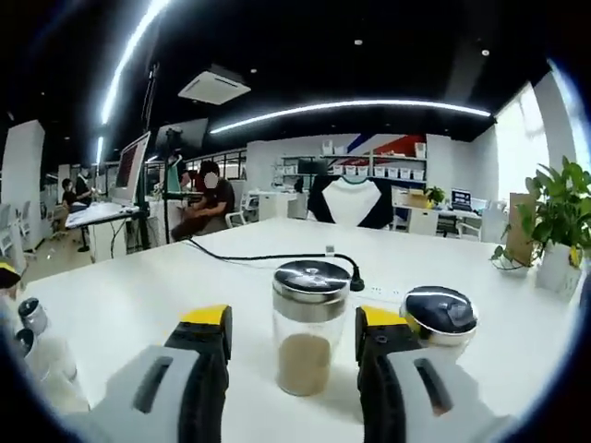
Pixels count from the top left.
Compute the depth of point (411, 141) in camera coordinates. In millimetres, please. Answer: Around 3863 mm.
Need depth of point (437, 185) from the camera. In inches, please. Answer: Around 140 in.
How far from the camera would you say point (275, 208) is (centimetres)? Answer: Around 322 cm.
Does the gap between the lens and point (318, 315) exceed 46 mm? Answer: Yes.
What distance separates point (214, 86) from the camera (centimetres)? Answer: Around 227 cm.
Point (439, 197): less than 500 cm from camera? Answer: Yes.
